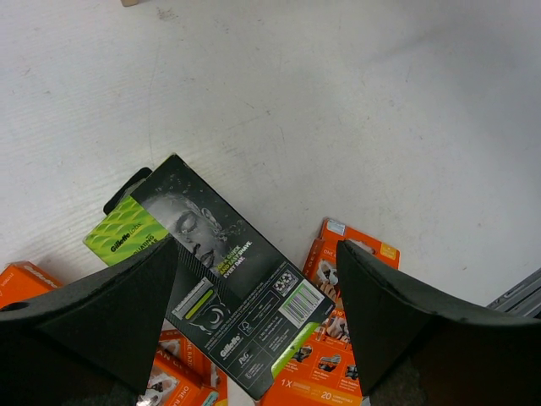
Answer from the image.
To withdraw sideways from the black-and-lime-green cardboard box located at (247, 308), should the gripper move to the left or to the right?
right

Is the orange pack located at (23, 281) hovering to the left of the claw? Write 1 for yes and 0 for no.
1

